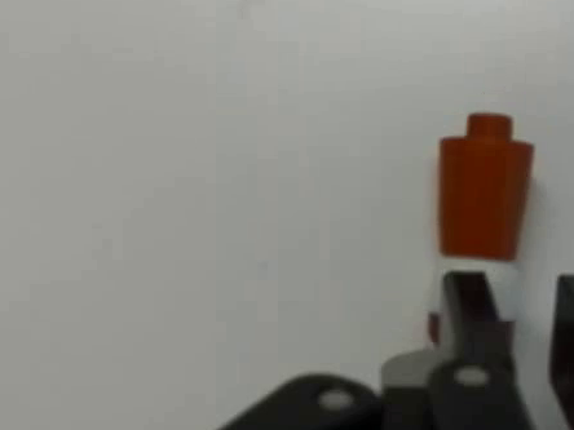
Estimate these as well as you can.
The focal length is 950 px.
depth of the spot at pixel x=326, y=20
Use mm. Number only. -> 200
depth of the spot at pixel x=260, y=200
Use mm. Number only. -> 201
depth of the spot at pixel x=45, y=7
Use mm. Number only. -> 206
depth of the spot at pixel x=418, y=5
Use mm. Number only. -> 198
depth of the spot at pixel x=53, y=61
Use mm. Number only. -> 205
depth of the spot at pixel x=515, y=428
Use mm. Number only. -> 111
